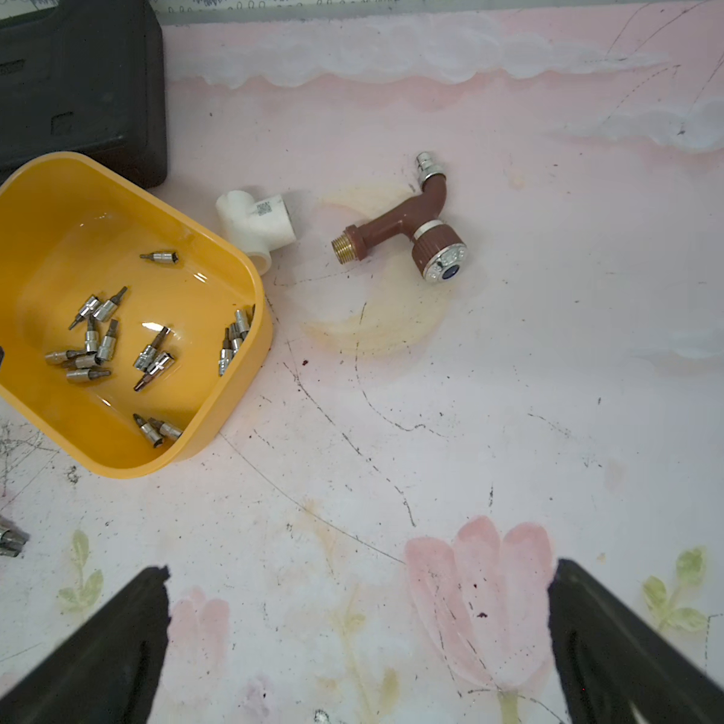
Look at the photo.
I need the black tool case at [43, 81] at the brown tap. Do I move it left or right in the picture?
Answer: Right
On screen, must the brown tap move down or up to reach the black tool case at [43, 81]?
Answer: Up
